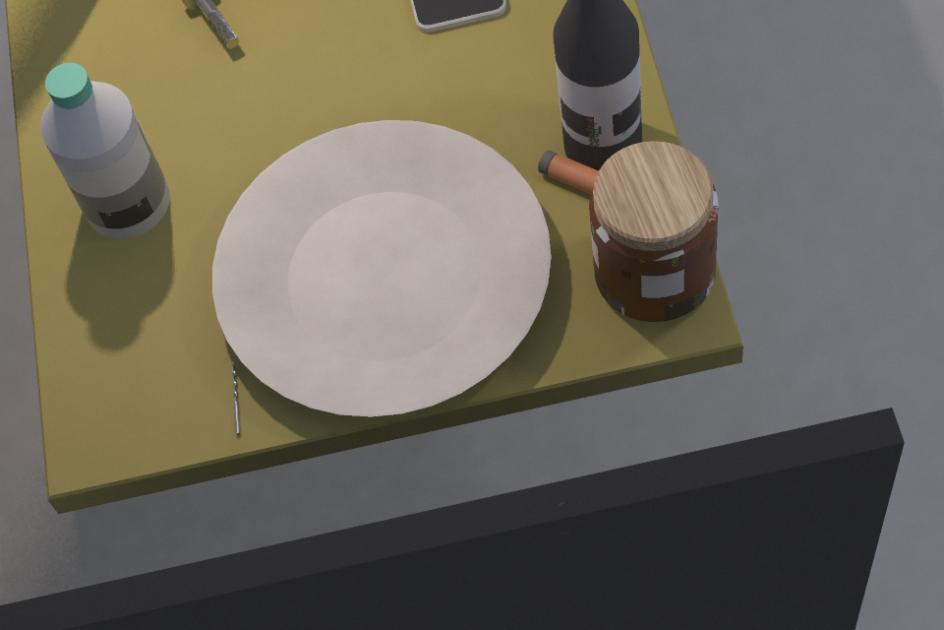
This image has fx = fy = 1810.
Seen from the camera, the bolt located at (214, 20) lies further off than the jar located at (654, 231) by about 0.8 feet.
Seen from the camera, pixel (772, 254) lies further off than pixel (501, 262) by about 2.3 feet.
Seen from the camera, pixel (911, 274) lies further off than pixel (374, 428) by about 2.4 feet.
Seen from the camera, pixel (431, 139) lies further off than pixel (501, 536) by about 1.5 feet.
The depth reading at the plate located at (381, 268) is 4.4 feet.
